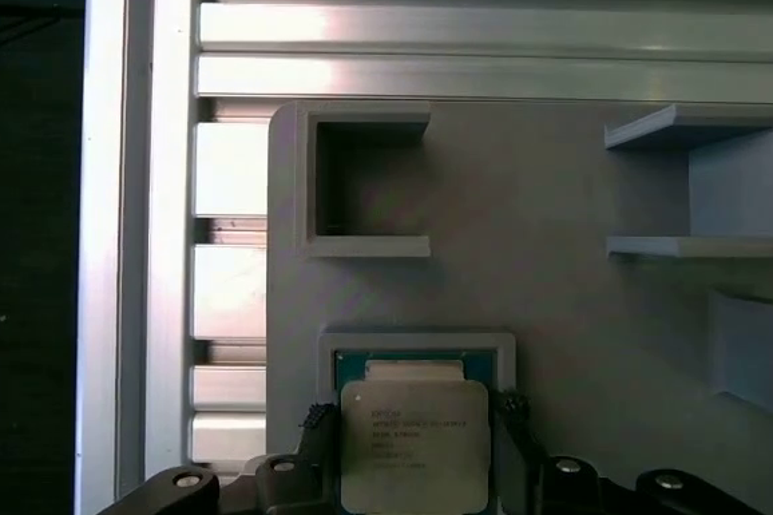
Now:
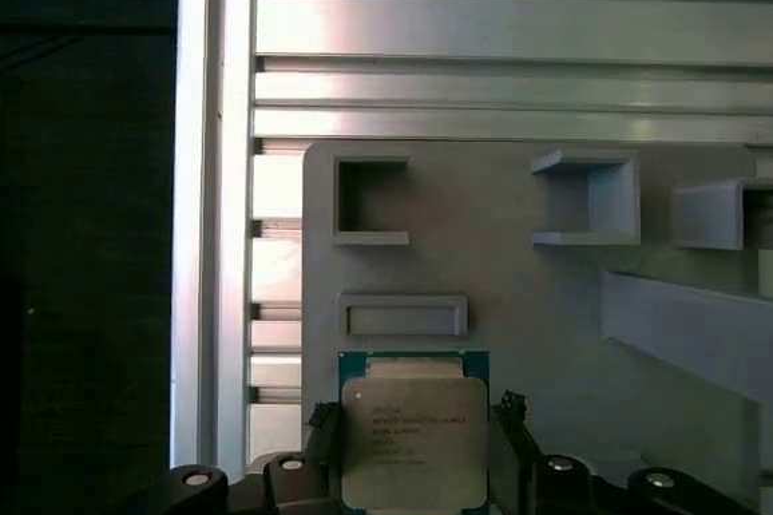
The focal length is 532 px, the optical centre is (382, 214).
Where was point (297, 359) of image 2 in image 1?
[259, 420]
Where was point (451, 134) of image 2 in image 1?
[486, 93]
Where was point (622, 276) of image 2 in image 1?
[751, 304]
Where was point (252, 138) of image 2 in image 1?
[195, 98]
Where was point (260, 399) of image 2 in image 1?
hidden
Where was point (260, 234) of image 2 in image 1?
[208, 239]
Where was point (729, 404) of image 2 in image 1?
out of view
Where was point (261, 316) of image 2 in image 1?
[208, 358]
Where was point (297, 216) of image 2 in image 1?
[261, 212]
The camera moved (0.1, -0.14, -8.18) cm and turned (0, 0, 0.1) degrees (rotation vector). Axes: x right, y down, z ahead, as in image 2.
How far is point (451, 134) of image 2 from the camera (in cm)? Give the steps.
In image 1: (486, 93)
Lens distortion: small
With the camera's turn undone = (486, 93) rotated by (0, 0, -0.1) degrees = (486, 93)
Shift in y = 93 - 134 = -41 px
Pixels from centre = 93 - 214 = -121 px
Depth = (focal length · move down - pixels from centre · move ahead) / shift = (532 · (-0.14) - (-121) · (-8.18)) / (-41) = (-74.48 - 989.78) / (-41) = -1064.26 / (-41) = 26.0 cm
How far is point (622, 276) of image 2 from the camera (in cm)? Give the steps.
In image 1: (751, 304)
Lens distortion: small
With the camera's turn undone = (751, 304) rotated by (0, 0, -0.1) degrees = (751, 303)
Shift in x = 751 - 622 = 129 px
Pixels from centre = 751 - 382 = 369 px
Depth = (focal length · move right - pixels from centre · move ahead) / shift = (532 · 0.1 - 369 · (-8.18)) / 129 = (53.2 - (-3018.42)) / 129 = 3071.62 / 129 = 23.8 cm
